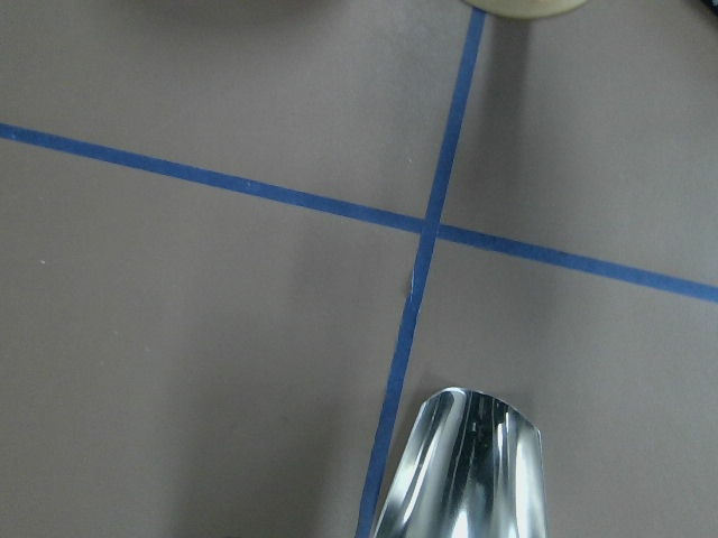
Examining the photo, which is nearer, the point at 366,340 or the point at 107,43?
the point at 366,340

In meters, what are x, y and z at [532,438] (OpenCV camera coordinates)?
(0.104, 0.104, 0.313)

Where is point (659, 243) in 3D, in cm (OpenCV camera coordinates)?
(19.4, -1.5, 33.7)

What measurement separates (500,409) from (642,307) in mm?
114

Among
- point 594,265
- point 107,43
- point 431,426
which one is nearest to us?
point 431,426

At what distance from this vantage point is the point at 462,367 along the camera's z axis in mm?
327

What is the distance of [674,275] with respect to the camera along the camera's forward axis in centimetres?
33.4

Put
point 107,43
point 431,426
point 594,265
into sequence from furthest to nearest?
point 107,43
point 594,265
point 431,426

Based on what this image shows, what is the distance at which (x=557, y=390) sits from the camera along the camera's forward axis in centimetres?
32.5

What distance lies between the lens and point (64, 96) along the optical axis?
0.355 meters

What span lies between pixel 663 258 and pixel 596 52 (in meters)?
0.147

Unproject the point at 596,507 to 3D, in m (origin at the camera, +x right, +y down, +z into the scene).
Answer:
(0.144, 0.146, 0.315)

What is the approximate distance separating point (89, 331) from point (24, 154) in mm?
130

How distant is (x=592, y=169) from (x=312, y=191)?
187 mm

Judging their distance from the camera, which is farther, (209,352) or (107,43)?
(107,43)

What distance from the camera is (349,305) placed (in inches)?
13.14

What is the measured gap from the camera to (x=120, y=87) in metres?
0.355

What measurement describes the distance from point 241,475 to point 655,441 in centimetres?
25.7

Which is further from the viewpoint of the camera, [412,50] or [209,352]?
[412,50]

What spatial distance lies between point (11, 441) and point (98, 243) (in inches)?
5.29

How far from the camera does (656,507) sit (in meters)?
0.315

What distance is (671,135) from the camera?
1.137 ft

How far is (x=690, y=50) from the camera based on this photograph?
35.4 centimetres
